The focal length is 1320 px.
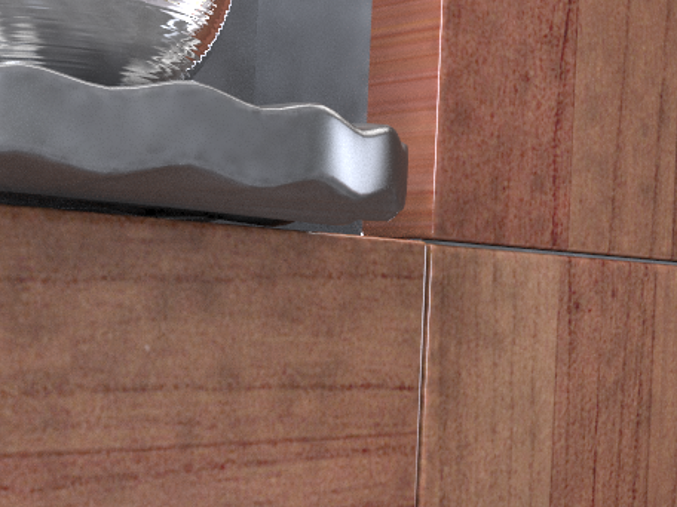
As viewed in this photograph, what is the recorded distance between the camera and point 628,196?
58 centimetres

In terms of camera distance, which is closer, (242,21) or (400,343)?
(400,343)

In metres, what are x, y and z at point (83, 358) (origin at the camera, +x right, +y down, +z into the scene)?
(-0.08, 0.03, 0.40)

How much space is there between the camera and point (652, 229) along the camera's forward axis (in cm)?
59

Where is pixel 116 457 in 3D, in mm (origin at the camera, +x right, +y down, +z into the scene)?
(-69, 63, 409)

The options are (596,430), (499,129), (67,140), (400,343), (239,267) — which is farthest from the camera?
(596,430)

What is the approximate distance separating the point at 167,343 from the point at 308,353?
0.06 metres

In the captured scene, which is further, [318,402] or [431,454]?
[431,454]

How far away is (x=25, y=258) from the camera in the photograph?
1.28 ft

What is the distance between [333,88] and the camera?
551 mm

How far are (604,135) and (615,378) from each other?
0.35 ft

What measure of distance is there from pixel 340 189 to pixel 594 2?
0.27 metres

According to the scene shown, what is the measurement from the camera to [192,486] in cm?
43

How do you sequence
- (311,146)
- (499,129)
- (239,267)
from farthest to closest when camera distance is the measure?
(499,129) > (239,267) > (311,146)

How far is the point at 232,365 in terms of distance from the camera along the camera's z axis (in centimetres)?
44

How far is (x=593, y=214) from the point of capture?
22.2 inches

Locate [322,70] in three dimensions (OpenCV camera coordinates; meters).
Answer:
(-0.01, -0.08, 0.56)

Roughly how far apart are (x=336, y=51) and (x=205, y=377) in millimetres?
178

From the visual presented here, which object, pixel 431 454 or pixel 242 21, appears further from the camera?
pixel 242 21

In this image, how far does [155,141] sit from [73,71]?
7 cm

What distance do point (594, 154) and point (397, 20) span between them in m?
0.11

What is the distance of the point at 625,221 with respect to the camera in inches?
22.9

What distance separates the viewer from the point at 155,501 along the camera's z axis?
0.42 meters
